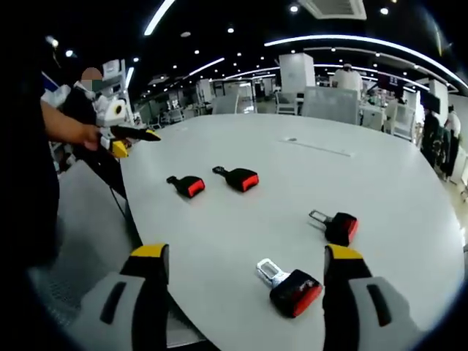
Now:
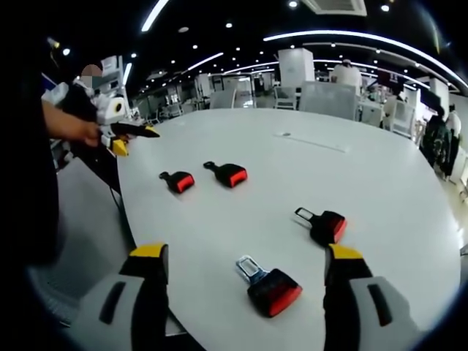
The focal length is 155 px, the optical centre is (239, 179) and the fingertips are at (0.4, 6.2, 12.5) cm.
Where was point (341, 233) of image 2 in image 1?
[353, 234]
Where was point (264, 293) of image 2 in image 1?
[287, 295]
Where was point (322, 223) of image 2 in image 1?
[335, 224]
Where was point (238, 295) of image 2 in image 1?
[258, 297]
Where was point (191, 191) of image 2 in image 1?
[202, 195]
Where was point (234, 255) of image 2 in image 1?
[251, 259]
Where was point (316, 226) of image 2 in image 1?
[330, 227]
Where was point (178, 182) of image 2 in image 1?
[189, 186]
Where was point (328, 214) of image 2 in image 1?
[341, 216]
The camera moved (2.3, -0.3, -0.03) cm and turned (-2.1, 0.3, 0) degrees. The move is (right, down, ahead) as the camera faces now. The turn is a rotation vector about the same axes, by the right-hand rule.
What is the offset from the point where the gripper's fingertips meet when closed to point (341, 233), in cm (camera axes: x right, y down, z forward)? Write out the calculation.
Same point in image 1: (353, 234)
Lens distortion: too large to triangulate
Depth by eye ≈ 17.6 cm
Right of the camera ≈ 14.5 cm
Down from the camera ≈ 7.8 cm
Offset = (right, down, depth) - fingertips = (14.5, 7.8, 17.6) - (0.4, 6.2, 12.5) = (14.1, 1.6, 5.1) cm
Between the fingers? no
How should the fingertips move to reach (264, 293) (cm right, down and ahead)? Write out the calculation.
Same point in image 1: (287, 295)
Lens distortion: too large to triangulate
Depth by eye ≈ 12.3 cm
Right of the camera ≈ 2.5 cm
Down from the camera ≈ 11.5 cm
Offset = (right, down, depth) - fingertips = (2.5, 11.5, 12.3) - (0.4, 6.2, 12.5) = (2.1, 5.3, -0.2) cm
Between the fingers? no
